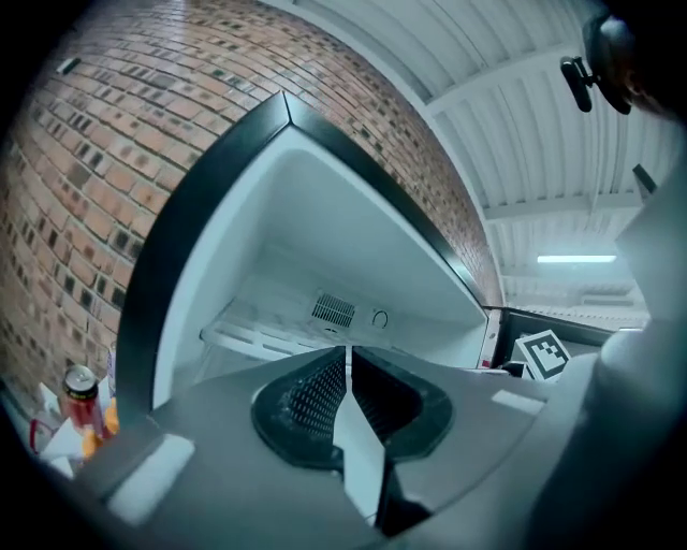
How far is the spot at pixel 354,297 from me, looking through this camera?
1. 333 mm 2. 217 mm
1
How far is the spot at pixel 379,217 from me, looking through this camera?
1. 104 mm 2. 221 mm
1
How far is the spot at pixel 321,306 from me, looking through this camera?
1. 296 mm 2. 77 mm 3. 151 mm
1
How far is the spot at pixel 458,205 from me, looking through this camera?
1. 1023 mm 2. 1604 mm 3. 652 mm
1
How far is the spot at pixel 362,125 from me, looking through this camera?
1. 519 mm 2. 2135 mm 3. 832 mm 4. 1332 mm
1
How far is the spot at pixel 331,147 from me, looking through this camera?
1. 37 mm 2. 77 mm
2
